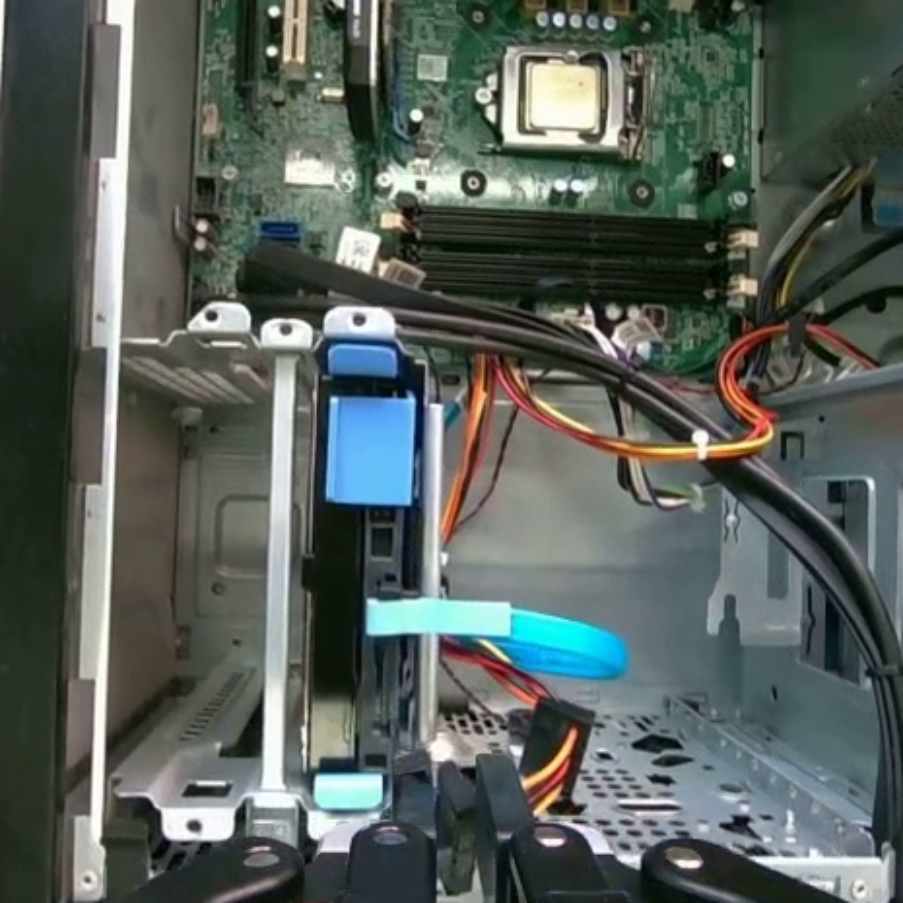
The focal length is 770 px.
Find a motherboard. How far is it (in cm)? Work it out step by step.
Position in the image: (544, 154)
Edge pixels: (196, 173), (751, 187)
Size in the image = √((751 − 196)² + (187 − 173)²) = 555 px
True size ≈ 24.5 cm
Distance from the camera = focal length × true size / size in the image = 770 × 24.5 / 555 = 34.0 cm
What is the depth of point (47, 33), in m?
0.170
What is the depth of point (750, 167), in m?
0.343
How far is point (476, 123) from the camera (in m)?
0.336
